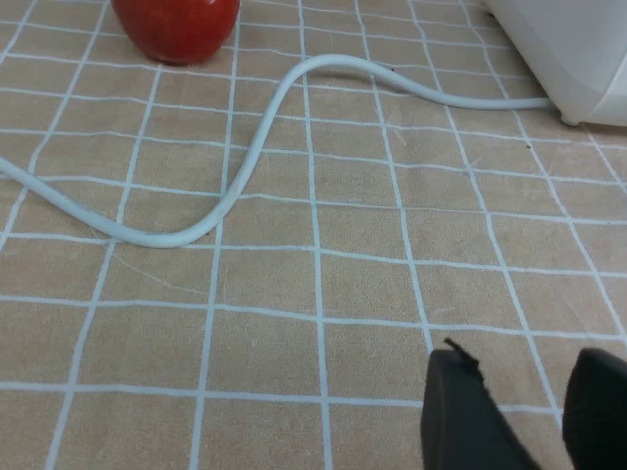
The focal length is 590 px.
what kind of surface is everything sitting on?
It's a flat tan or beige surface, like a tabletop or a cloth covering.
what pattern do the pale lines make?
They form a slightly wavy grid of squares.
Compute the norm of the vector from the point at 479,353 to the red apple at 175,26. Use cm. Digits only.
25.8
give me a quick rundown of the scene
A pale cord curves across the view from the left edge to a white object at the upper right. A shiny, round red object is partly cut off at the top left. Two dark gripper fingers show at the bottom right, with nothing visible between them but the surface.
In this photo, does the point at 533,393 lie less than 10 cm from the point the shot was taken from? (Y/N)
N
